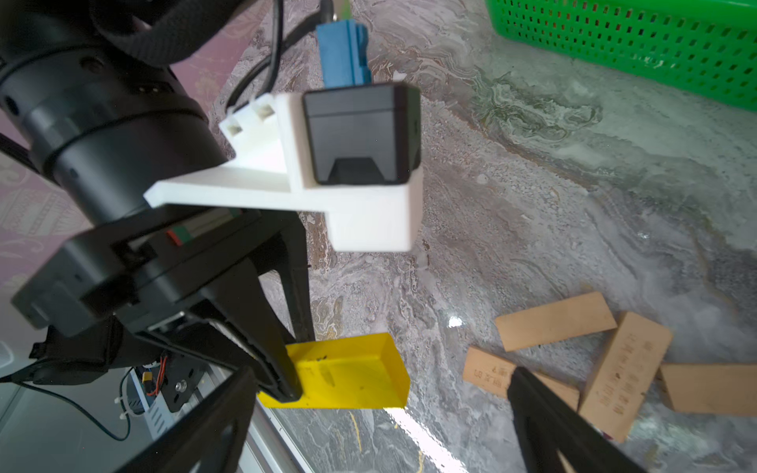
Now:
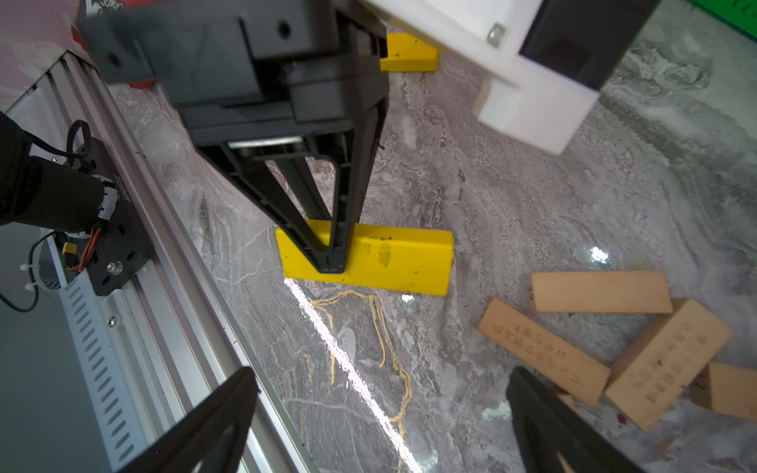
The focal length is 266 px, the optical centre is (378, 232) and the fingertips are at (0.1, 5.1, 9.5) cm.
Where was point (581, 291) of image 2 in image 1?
[537, 325]
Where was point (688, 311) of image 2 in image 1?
[629, 323]
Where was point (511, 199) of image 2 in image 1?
[468, 254]
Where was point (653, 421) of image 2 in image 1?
[629, 432]
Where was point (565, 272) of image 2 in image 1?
[521, 311]
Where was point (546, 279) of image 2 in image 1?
[508, 320]
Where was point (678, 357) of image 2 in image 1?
[632, 367]
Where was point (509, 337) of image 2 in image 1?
[489, 380]
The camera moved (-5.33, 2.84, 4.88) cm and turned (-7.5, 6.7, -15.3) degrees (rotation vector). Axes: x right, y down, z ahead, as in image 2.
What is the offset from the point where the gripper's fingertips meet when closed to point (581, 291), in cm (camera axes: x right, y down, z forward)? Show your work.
In image 1: (537, 325)
Lens distortion: small
Without the rotation = (537, 325) rotated by (7.5, -6.7, 15.3) degrees = (470, 315)
Shift in x = 470 - 581 = -111 px
Pixels from centre = 470 - 378 = 92 px
Depth = (focal length · move right - pixels from centre · move ahead) / shift = (266 · (-5.33) - 92 · 4.88) / (-111) = (-1417.78 - 448.96) / (-111) = -1866.74 / (-111) = 16.8 cm
Right of the camera ≈ 12.9 cm
Down from the camera ≈ 3.5 cm
From the fingertips = (right, down, depth) - fingertips = (12.9, 3.5, 16.8) - (0.1, 5.1, 9.5) = (12.8, -1.6, 7.3) cm
Between the fingers? no
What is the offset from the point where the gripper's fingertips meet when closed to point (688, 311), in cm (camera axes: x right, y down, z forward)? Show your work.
In image 1: (629, 323)
Lens distortion: small
Without the rotation = (629, 323) rotated by (7.5, -6.7, 15.3) degrees = (543, 330)
Shift in x = 543 - 688 = -145 px
Pixels from centre = 543 - 378 = 165 px
Depth = (focal length · move right - pixels from centre · move ahead) / shift = (266 · (-5.33) - 165 · 4.88) / (-145) = (-1417.78 - 805.2) / (-145) = -2222.98 / (-145) = 15.3 cm
Right of the camera ≈ 17.9 cm
Down from the camera ≈ 4.3 cm
From the fingertips = (right, down, depth) - fingertips = (17.9, 4.3, 15.3) - (0.1, 5.1, 9.5) = (17.8, -0.8, 5.8) cm
Between the fingers? no
